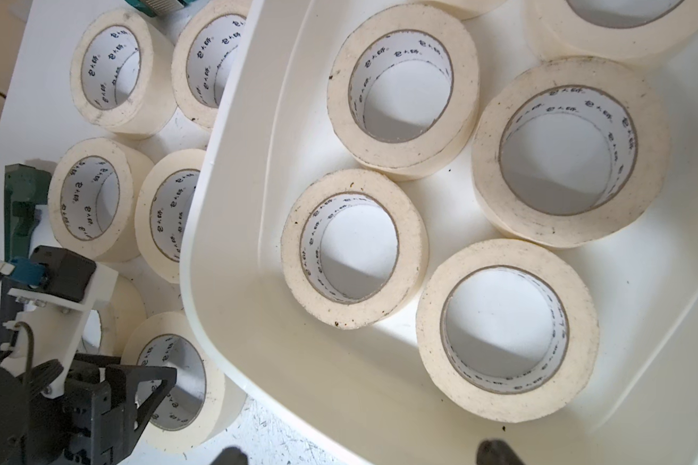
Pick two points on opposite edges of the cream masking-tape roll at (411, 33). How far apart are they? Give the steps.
True size ≈ 11.3 cm
Edges: (327, 92), (478, 92)
Apparent size = 478 − 327 = 151 px
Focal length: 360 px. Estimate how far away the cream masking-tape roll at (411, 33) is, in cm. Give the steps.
Depth = focal length × true size / apparent size = 360 × 11.3 / 151 = 26.9 cm
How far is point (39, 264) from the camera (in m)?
0.25
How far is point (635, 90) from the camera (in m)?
0.23
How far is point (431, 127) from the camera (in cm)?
26.2
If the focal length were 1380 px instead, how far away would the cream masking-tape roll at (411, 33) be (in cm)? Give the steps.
Depth = focal length × true size / apparent size = 1380 × 11.3 / 151 = 103.3 cm
